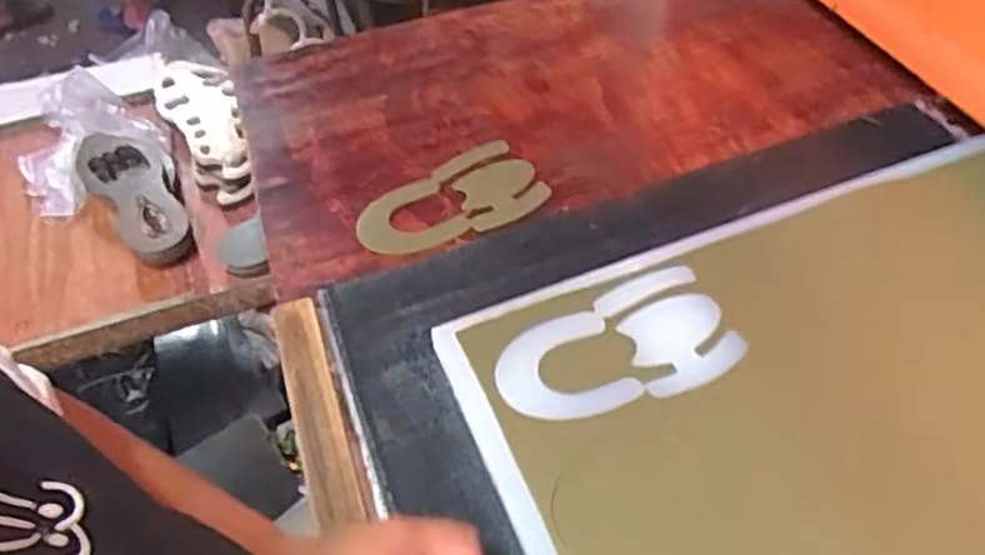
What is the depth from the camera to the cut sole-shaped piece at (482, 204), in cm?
75.8
